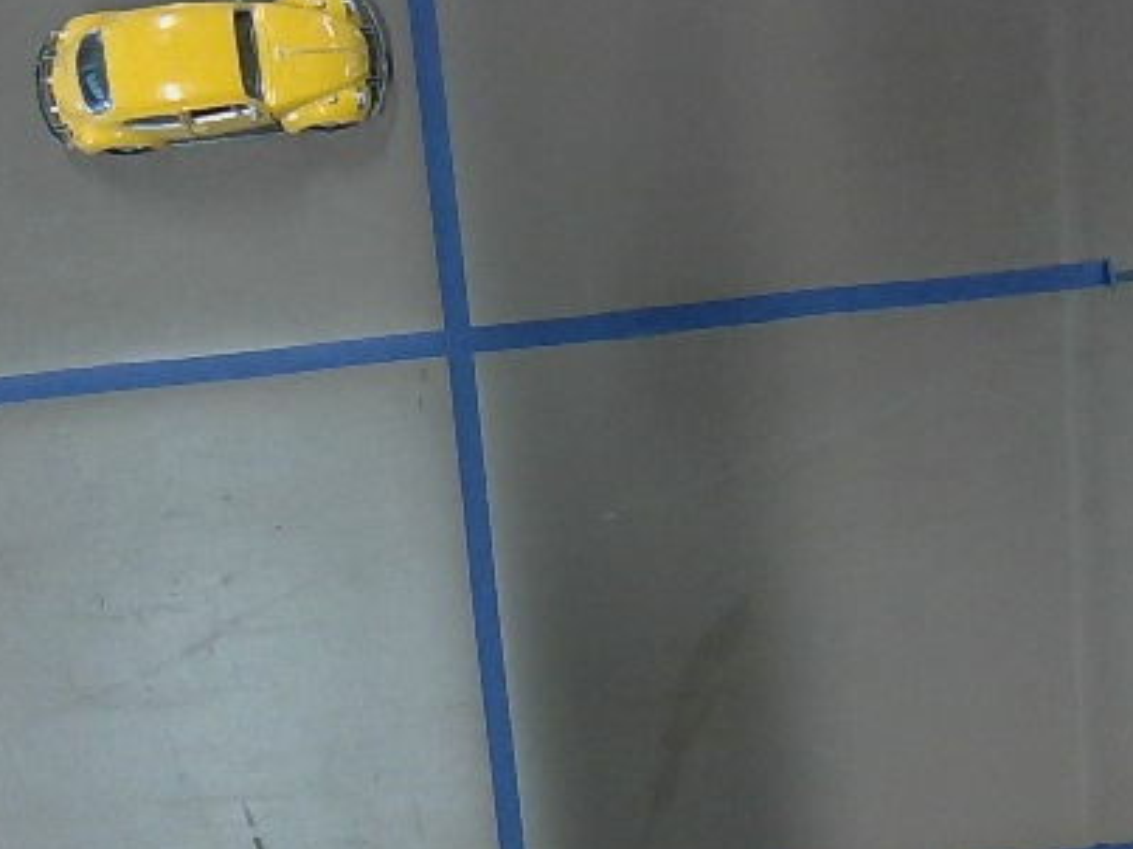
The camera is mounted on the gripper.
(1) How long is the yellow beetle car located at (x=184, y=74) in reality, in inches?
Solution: In real life, the yellow beetle car located at (x=184, y=74) is about 5.1 inches long.
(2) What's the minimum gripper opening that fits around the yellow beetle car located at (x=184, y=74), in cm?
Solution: The real width of the yellow beetle car located at (x=184, y=74) is roughly 4.6 centimetres.
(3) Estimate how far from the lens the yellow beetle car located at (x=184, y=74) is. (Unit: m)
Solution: Relative to the camera, the yellow beetle car located at (x=184, y=74) sits at a depth of 0.455 metres.
